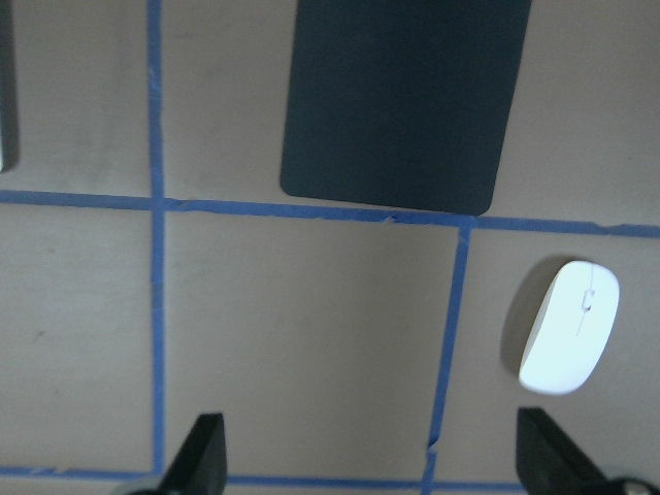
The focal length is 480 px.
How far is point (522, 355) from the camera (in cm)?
40.6
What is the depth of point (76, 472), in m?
0.415
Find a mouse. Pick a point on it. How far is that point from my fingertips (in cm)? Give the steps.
Where the fingertips would meet: pixel (368, 423), depth: about 16.0 cm
Mouse: pixel (569, 328), depth: about 37.3 cm
Ahead = object depth - fingertip depth = 37.3 - 16.0 = 21.3 cm
Right of the fingertips: about 17.2 cm
Down from the fingertips: about 0.6 cm
Straight-line distance = sqrt(ahead^2 + right^2 + down^2) = sqrt(21.3^2 + 17.2^2 + 0.6^2) = 27.4 cm
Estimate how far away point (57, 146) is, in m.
0.348
